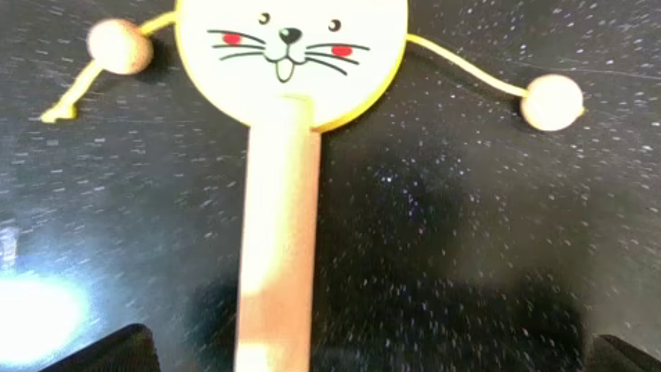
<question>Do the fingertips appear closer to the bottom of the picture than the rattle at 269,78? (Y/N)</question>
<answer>Y</answer>
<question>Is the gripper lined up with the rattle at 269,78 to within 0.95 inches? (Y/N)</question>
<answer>N</answer>
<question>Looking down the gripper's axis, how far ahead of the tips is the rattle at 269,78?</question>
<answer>29 millimeters</answer>
